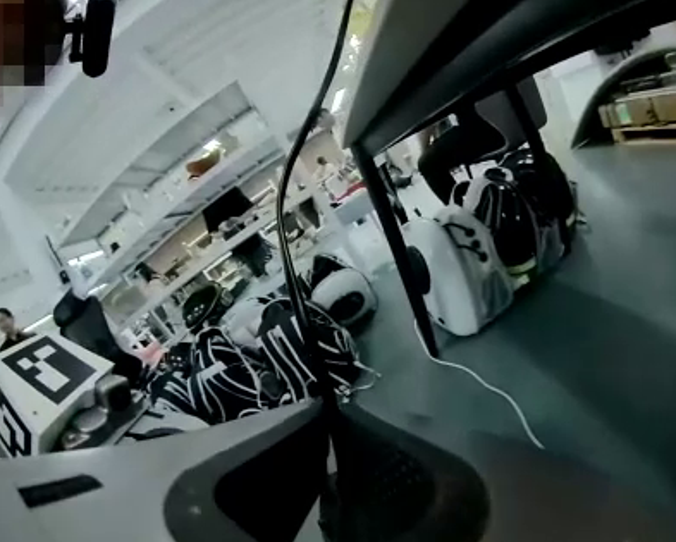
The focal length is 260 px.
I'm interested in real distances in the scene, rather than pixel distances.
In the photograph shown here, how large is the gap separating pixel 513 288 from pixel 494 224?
22.2 centimetres

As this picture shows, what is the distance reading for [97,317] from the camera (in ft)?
4.50

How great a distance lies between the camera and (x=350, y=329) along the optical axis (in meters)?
1.37

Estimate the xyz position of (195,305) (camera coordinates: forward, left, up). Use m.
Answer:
(1.707, 1.017, -0.242)

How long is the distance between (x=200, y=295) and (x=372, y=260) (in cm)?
138.6

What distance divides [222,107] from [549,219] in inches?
79.15

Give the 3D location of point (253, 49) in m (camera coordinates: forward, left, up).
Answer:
(2.488, 0.987, 2.648)

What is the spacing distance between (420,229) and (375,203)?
26.3cm

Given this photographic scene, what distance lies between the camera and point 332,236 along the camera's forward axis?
1.76 meters

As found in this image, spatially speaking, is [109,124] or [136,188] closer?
[136,188]

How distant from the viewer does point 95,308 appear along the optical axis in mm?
1389

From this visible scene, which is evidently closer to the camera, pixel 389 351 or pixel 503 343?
pixel 503 343

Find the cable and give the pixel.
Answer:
(308, 126)

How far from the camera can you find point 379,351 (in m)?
1.07

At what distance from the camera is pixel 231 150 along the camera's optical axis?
150.2 cm

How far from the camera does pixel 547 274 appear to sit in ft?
2.73

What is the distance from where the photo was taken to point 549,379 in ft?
1.74

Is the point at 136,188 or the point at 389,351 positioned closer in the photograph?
the point at 389,351
